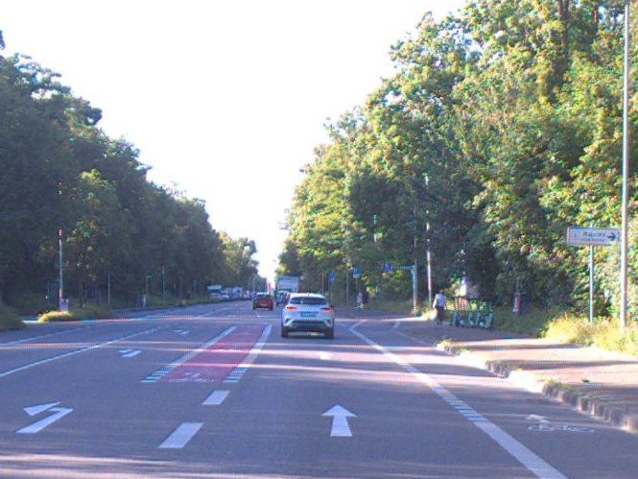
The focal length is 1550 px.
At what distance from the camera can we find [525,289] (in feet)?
193

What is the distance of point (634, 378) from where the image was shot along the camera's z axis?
26709 millimetres

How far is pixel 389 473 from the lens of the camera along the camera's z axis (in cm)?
1345

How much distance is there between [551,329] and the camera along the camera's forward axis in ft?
156

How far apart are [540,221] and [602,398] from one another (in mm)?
28638

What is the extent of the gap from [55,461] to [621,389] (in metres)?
12.4

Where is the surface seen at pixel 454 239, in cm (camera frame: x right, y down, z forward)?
(598, -1, 6830)

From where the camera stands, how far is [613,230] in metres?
44.9

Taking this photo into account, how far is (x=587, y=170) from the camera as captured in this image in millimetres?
54642

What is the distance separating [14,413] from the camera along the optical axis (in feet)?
63.5

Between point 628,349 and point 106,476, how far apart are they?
959 inches

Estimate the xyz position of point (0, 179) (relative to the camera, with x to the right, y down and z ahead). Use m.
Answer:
(-13.91, -2.50, 68.03)

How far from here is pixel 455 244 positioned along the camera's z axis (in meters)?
67.6

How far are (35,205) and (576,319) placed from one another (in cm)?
3027

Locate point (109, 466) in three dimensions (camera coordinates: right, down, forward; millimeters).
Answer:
(-1869, 1931, 13815)

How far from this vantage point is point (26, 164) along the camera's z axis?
215 feet
